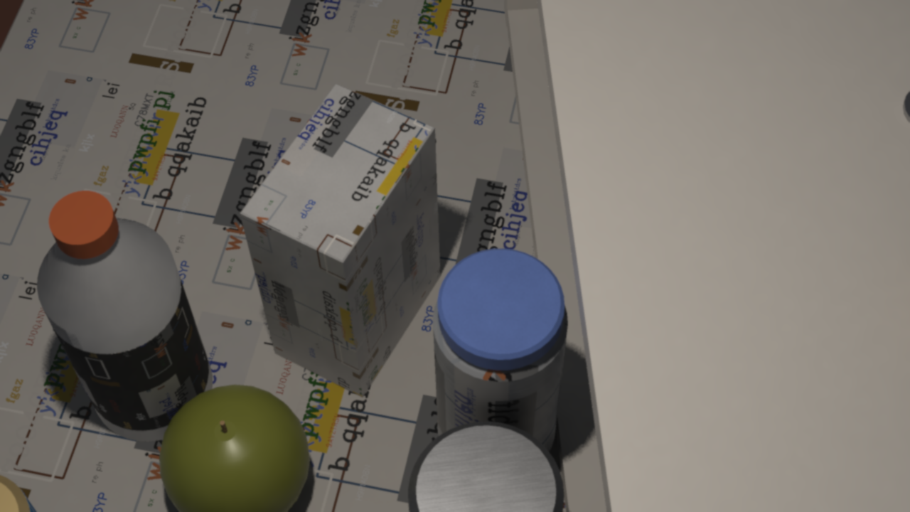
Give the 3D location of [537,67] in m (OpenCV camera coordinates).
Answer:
(0.052, -0.120, 0.941)

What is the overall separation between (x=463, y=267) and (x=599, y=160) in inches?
3.26

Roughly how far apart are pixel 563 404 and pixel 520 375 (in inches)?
4.91

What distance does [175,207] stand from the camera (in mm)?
909

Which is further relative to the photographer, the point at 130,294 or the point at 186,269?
the point at 186,269

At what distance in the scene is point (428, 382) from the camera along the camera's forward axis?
846mm

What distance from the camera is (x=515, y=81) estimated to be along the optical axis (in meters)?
0.945

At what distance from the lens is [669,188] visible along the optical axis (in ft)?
2.252

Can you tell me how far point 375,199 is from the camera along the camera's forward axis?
72.9 centimetres

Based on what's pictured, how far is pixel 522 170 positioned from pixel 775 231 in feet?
0.889

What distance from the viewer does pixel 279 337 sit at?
83.3 centimetres

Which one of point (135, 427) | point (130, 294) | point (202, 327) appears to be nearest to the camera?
point (130, 294)

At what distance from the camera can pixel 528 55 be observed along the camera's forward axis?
37.24 inches

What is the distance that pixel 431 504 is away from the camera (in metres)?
0.692

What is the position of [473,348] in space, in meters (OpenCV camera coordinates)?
(0.008, 0.043, 0.689)

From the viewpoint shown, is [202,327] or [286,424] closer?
[286,424]
